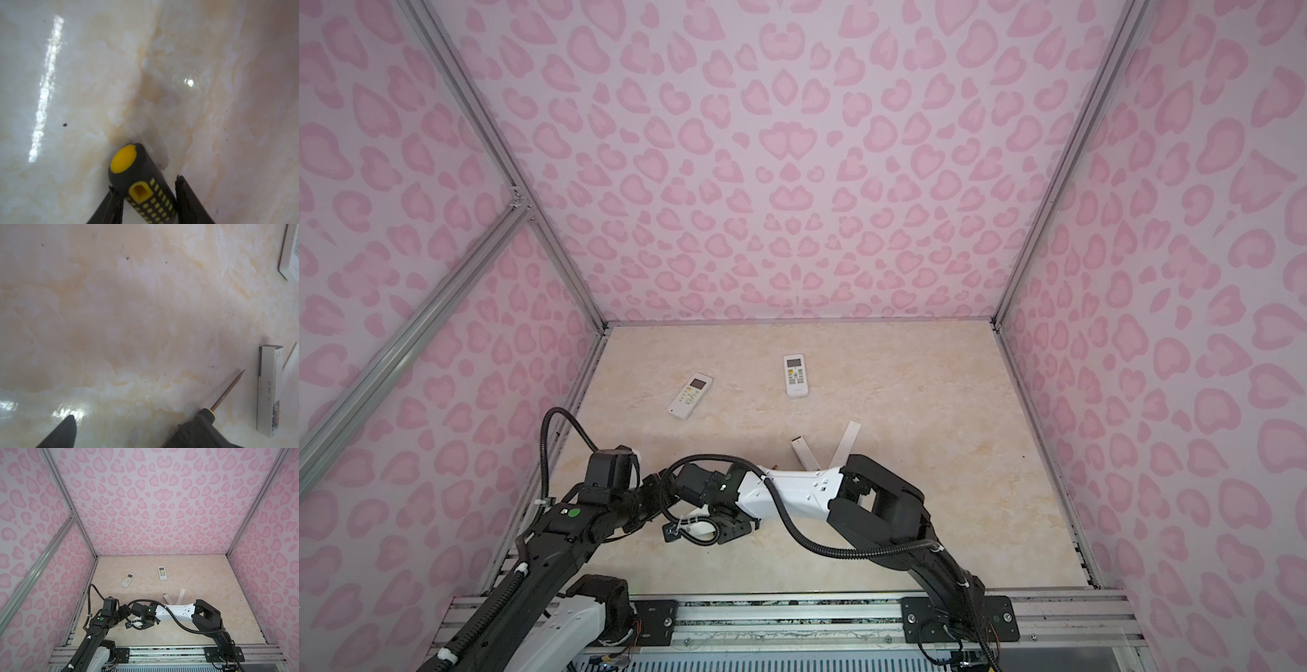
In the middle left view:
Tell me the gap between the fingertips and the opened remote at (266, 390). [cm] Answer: 28.3 cm
